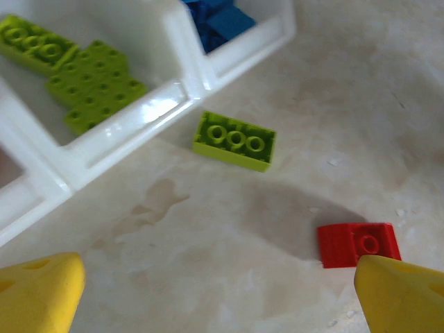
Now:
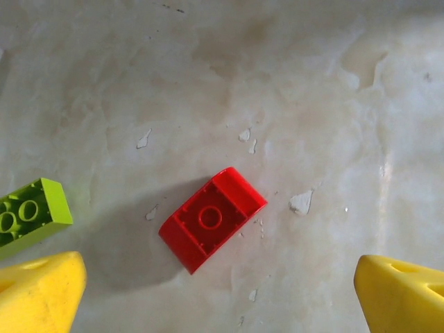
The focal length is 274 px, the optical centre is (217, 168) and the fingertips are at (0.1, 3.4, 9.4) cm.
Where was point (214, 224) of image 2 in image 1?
[370, 250]
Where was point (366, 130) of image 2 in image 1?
out of view
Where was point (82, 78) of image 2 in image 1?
[316, 91]
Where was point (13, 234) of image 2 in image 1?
[233, 147]
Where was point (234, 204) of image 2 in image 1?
[391, 249]
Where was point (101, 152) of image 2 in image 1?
[303, 145]
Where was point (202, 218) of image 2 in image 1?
[364, 241]
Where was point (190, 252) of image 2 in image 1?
[341, 254]
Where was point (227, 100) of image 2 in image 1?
[401, 183]
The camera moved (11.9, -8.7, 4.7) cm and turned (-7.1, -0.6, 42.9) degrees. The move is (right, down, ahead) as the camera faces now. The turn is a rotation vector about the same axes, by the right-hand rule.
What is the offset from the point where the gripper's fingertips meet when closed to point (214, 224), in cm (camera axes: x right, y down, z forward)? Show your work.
In image 1: (370, 250)
Lens distortion: small
With the camera's turn undone = (370, 250) rotated by (7.1, 0.6, -42.9) degrees = (376, 92)
Parallax in x = 376 - 214 = 162 px
Pixels from centre = 376 - 217 = 159 px
Depth = (focal length * move right - pixels from centre * move ahead) / parallax = (274 * 11.9 - 159 * 4.7) / 162 = (3260.6 - 747.3) / 162 = 2513.3 / 162 = 15.5 cm
Right of the camera = (x - centre x) * depth / focal length = (214 - 217) * 15.5 / 274 = -0.2 cm
Down from the camera = (y - centre y) * depth / focal length = (224 - 168) * 15.5 / 274 = 3.2 cm
From the fingertips = (right, down, depth) - fingertips = (-0.2, 3.2, 15.5) - (0.1, 3.4, 9.4) = (-0.3, -0.2, 6.1) cm
Would the fingertips close on that exact spot? no
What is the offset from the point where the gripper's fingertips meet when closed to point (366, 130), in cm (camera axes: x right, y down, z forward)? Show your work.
In image 1: out of view, so can't triangulate
Depth: about 17.7 cm
Right of the camera = (x - centre x) * depth / focal length = (366 - 217) * 17.7 / 274 = 9.6 cm
Down from the camera = (y - centre y) * depth / focal length = (130 - 168) * 17.7 / 274 = -2.5 cm
From the fingertips = (right, down, depth) - fingertips = (9.6, -2.5, 17.7) - (0.1, 3.4, 9.4) = (9.5, -5.9, 8.3) cm
Would the fingertips close on that exact spot? no
